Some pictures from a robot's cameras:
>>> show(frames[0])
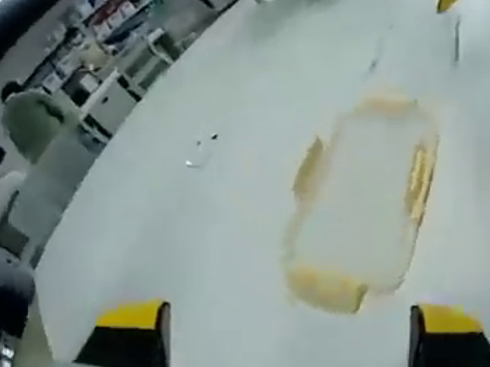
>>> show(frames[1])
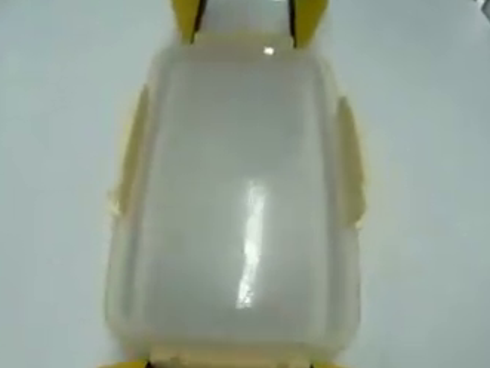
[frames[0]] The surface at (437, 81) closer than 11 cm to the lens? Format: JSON {"estimate": false}
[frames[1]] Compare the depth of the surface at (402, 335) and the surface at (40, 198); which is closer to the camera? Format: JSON {"estimate": "surface at (402, 335)"}
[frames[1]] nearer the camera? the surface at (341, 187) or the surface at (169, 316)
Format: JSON {"estimate": "surface at (169, 316)"}
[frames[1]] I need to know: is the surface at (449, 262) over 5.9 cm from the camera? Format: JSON {"estimate": true}
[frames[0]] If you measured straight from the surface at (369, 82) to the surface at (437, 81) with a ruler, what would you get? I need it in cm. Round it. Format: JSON {"estimate_cm": 9}
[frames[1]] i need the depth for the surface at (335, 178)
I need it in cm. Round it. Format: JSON {"estimate_cm": 14}
